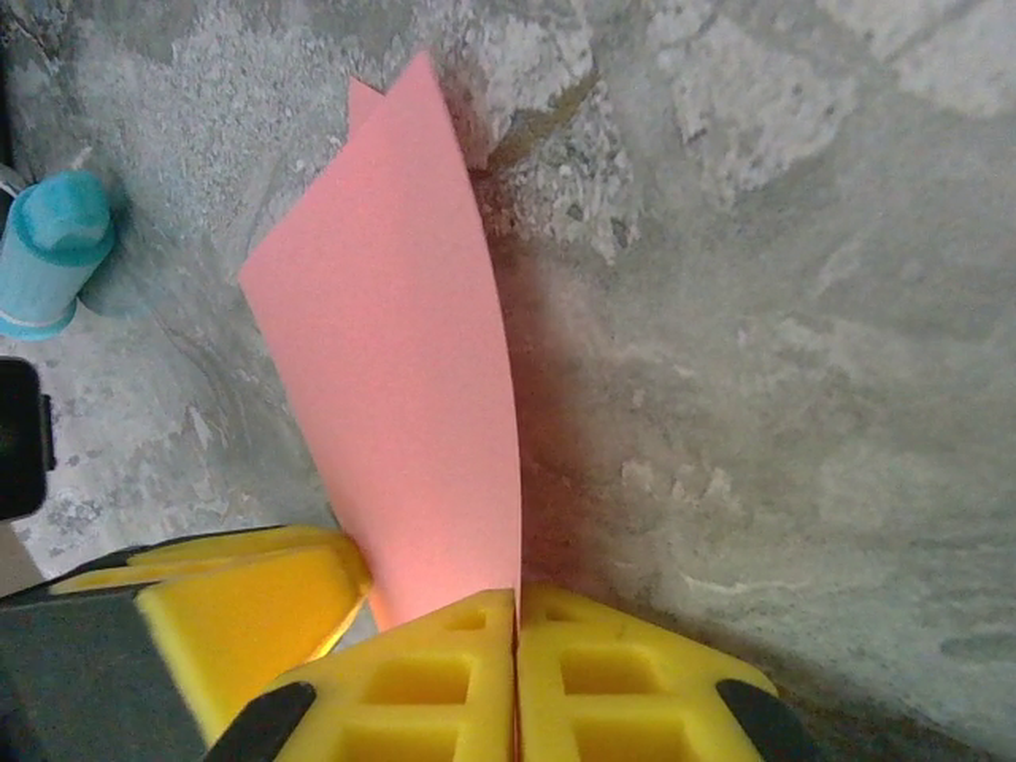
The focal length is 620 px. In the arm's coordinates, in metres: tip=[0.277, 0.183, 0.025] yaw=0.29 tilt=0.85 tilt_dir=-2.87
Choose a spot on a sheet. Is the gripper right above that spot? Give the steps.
Sheet: at (407, 365)
Going straight down, the gripper lands at: (563, 584)
Error right in the picture ≈ -0.035 m
Error up in the picture ≈ 0.028 m
Picture right, in the arm's axes = (cos(yaw), sin(yaw)) = (cos(0.29), sin(0.29)) = (0.958, 0.286)
Picture up, in the arm's axes = (-sin(yaw), cos(yaw)) = (-0.286, 0.958)
Move = error right * picture right + error up * picture up = -0.035 * (0.958, 0.286) + 0.028 * (-0.286, 0.958) = (-0.042, 0.017) m
Goal = tip + move = (0.277, 0.183) + (-0.042, 0.017) = (0.235, 0.200) m
Length of the move = sqrt((-0.042)^2 + 0.017^2) = 0.045 m
Lined up (within 0.02 m)? 0.045 >= 0.02, so no
